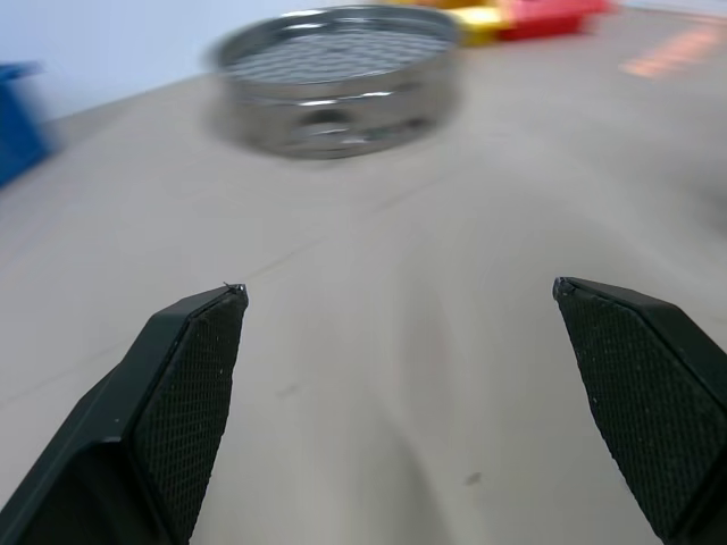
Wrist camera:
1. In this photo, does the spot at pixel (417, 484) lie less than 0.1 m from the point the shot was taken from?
No
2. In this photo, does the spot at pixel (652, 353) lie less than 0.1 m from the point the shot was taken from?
Yes
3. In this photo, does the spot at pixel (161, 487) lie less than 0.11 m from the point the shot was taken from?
Yes
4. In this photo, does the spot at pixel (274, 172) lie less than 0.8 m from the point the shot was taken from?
Yes
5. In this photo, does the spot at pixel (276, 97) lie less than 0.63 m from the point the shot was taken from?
Yes
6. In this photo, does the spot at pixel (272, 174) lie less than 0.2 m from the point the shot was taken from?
No
